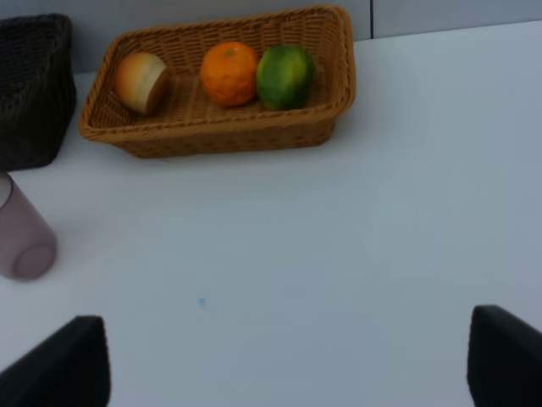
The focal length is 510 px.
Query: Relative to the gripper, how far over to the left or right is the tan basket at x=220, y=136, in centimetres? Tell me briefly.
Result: I'd say 5.6 centimetres to the left.
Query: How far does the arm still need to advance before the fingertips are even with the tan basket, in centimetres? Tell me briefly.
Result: 43.6 centimetres more.
